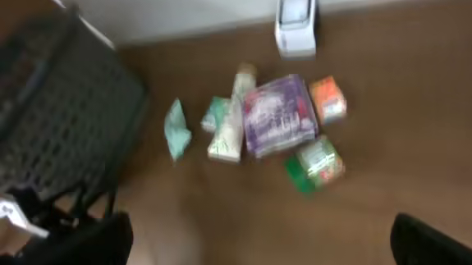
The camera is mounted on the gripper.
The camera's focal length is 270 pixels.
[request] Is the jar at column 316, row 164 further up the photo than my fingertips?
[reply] Yes.
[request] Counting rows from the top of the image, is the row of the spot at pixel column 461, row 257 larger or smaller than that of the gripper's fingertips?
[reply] The row number is larger for the spot at pixel column 461, row 257.
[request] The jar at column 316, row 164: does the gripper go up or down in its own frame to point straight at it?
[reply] To aim directly at the jar at column 316, row 164, the end effector must shift, in its own frame, down.
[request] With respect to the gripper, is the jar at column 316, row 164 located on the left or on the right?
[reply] For alignment with the jar at column 316, row 164, the direction of travel is right.
